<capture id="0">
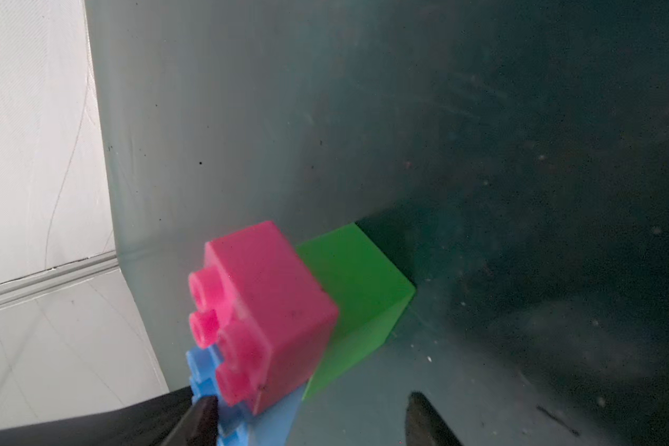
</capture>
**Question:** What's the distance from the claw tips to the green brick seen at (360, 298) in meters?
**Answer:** approx 0.034 m

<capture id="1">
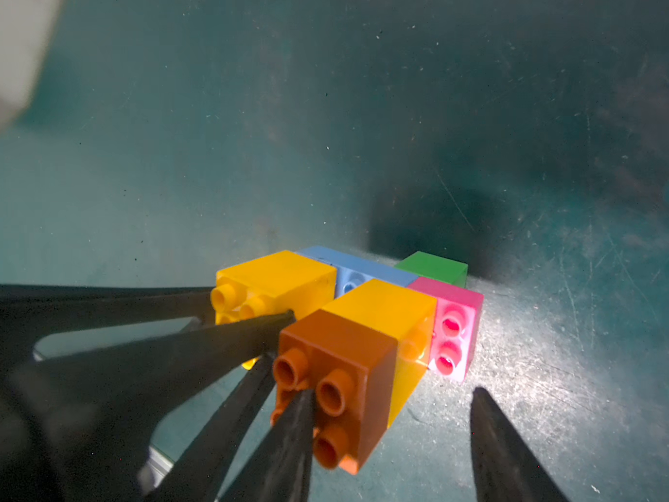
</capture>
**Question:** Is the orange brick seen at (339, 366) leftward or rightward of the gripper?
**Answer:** Left!

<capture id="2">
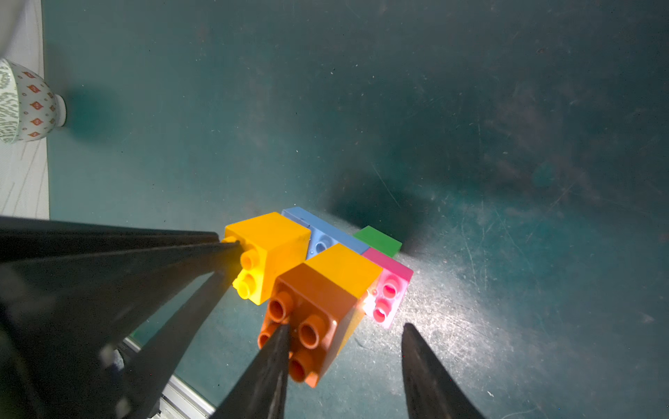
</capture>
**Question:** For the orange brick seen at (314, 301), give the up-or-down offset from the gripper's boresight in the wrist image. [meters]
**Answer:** You need 0.020 m up.

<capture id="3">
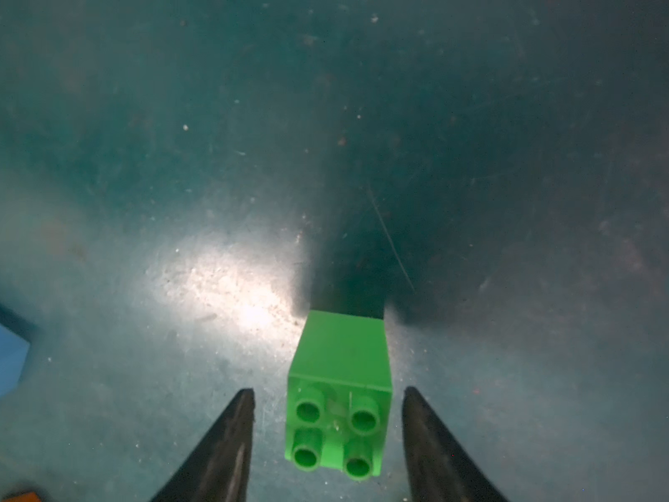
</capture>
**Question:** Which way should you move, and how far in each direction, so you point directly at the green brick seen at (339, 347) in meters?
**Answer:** Go 0.006 m right and 0.016 m up.

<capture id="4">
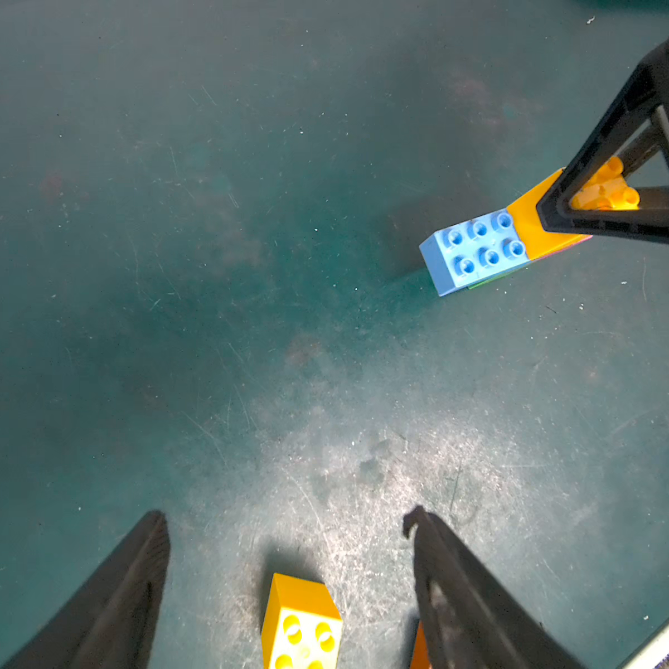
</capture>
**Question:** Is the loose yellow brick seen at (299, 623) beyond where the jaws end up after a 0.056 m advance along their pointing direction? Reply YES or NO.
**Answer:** NO

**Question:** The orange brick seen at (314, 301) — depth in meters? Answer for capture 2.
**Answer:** It's about 0.086 m away.

